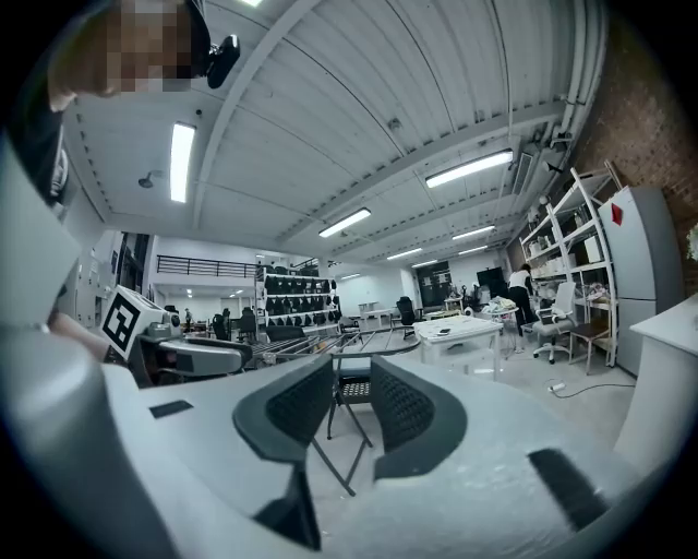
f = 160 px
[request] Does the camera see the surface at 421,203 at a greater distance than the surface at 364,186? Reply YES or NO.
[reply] YES
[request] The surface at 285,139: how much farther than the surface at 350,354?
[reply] 2.9 feet
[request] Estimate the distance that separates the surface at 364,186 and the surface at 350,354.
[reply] 7.9 feet
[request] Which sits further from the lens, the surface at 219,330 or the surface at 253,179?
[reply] The surface at 219,330
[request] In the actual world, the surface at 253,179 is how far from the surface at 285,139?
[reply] 2.7 feet
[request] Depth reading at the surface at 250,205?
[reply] 8.2 feet
